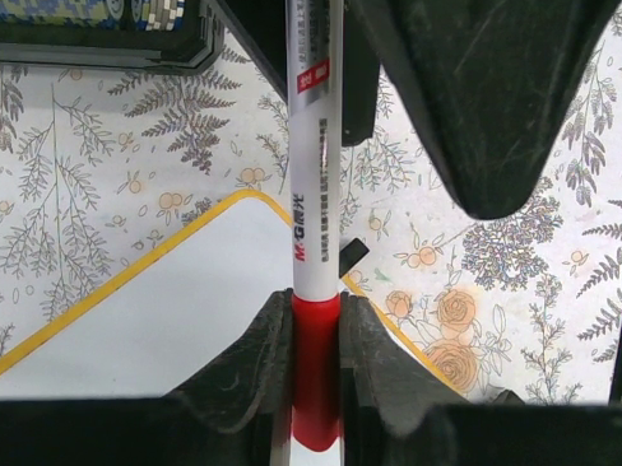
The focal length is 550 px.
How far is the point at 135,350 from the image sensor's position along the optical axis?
0.845 feet

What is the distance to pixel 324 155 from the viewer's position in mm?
106

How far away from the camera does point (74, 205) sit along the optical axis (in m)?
0.392

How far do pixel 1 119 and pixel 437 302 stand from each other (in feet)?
1.088

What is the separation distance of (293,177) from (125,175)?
12.09 inches

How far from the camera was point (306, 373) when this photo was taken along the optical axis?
0.122m

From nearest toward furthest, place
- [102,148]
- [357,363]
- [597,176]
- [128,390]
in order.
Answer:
[357,363], [128,390], [597,176], [102,148]

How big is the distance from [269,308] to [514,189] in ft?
0.203

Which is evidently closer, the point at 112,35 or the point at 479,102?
the point at 479,102

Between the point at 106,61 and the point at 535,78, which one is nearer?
the point at 535,78

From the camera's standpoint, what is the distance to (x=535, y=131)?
0.078 m

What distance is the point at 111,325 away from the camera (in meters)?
0.258

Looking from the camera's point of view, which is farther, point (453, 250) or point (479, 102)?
point (453, 250)

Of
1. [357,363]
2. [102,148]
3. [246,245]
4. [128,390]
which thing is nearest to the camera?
[357,363]

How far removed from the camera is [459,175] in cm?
7.6

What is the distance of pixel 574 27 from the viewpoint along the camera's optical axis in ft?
0.239

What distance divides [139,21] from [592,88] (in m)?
0.296

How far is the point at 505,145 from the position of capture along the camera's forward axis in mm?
77

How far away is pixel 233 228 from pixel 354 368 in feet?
0.803

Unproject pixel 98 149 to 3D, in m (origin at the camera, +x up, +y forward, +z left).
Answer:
(0.058, 0.389, 0.148)

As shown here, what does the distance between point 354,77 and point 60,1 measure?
0.897ft

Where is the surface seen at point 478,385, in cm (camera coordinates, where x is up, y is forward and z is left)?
(-10.7, 37.7, -11.8)

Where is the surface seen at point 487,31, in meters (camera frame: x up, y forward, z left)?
(0.025, 0.066, -0.022)
